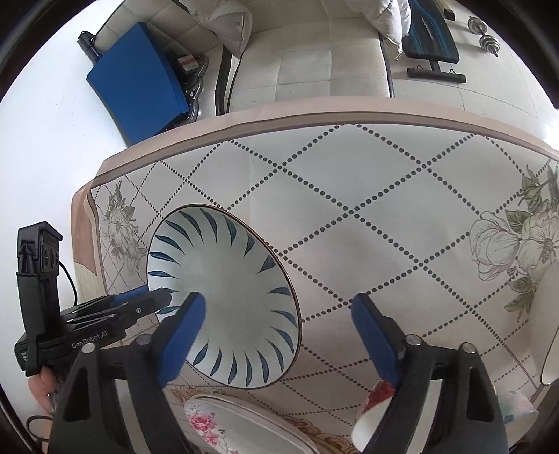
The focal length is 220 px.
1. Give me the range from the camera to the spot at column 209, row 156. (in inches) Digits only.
7.2
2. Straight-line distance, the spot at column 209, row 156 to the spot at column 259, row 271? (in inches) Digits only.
4.5
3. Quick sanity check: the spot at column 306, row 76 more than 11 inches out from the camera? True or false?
True.
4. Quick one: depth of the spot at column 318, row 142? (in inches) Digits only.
5.6
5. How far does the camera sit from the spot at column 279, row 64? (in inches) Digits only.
17.0
